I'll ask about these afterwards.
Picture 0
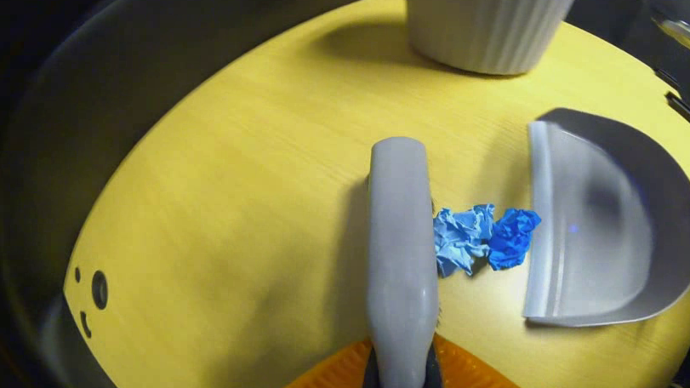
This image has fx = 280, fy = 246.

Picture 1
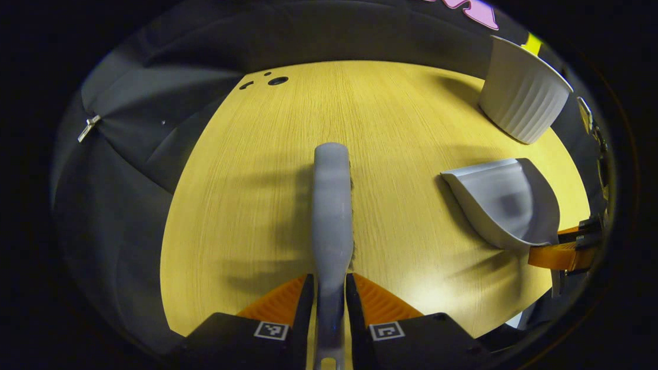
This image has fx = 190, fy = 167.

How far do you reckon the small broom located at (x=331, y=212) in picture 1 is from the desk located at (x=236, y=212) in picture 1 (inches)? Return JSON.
{"estimate_in": 5.9}

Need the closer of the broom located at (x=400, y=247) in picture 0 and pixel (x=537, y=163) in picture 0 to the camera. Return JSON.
{"estimate": "broom located at (x=400, y=247) in picture 0"}

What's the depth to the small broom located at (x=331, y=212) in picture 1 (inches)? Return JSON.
{"estimate_in": 5.5}

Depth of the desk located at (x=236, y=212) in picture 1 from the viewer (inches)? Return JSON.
{"estimate_in": 8.8}

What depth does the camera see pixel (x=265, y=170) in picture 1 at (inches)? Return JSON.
{"estimate_in": 10.0}

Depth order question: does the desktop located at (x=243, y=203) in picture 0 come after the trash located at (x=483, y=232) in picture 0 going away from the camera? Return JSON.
{"estimate": true}

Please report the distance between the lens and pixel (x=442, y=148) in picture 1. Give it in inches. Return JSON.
{"estimate_in": 9.7}

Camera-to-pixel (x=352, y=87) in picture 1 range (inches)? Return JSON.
{"estimate_in": 14.0}

